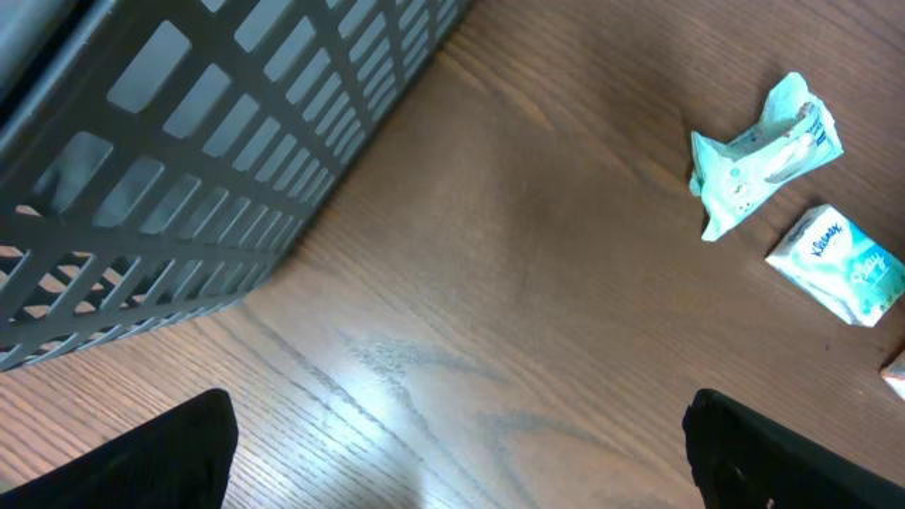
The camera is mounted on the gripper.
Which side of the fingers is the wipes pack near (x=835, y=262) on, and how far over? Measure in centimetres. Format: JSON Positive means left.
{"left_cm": -25.7}
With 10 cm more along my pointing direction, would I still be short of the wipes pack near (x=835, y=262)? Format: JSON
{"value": true}
